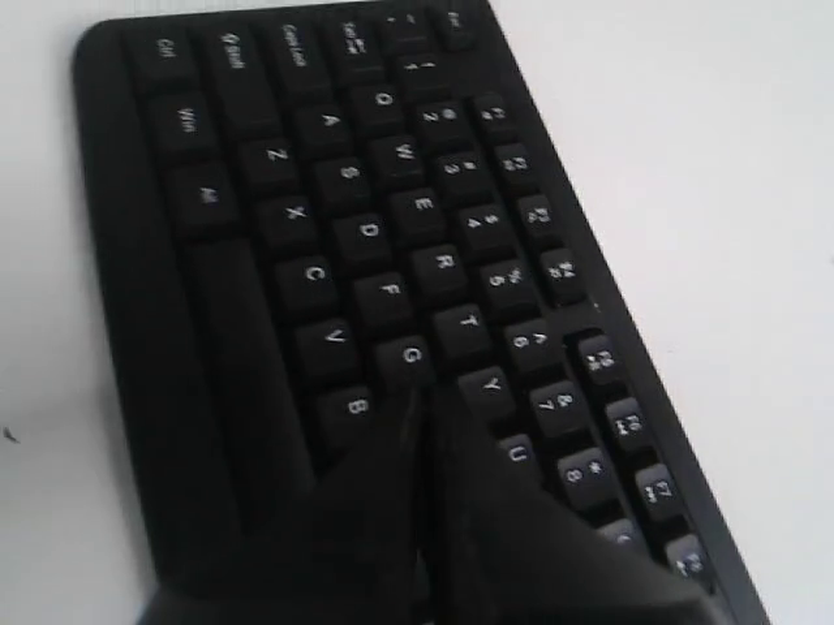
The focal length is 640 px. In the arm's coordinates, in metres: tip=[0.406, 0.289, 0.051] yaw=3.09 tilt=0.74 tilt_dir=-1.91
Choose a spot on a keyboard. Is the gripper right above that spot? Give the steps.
Keyboard: at (336, 220)
Where the gripper would land: (355, 483)
Offset right in the picture ≈ -0.013 m
Offset up in the picture ≈ 0.070 m
Picture right, in the arm's axes = (cos(yaw), sin(yaw)) = (cos(3.09), sin(3.09)) = (-0.999, 0.052)
Picture up, in the arm's axes = (-sin(yaw), cos(yaw)) = (-0.052, -0.999)
Move = offset right × picture right + offset up × picture up = -0.013 × (-0.999, 0.052) + 0.070 × (-0.052, -0.999) = (0.009, -0.071) m
New position = tip + move = (0.406, 0.289) + (0.009, -0.071) = (0.415, 0.218) m
Length of the move = √(0.009² + (-0.071)²) = 0.072 m
Lined up (within 0.02 m)? 0.072 ≥ 0.02, so no
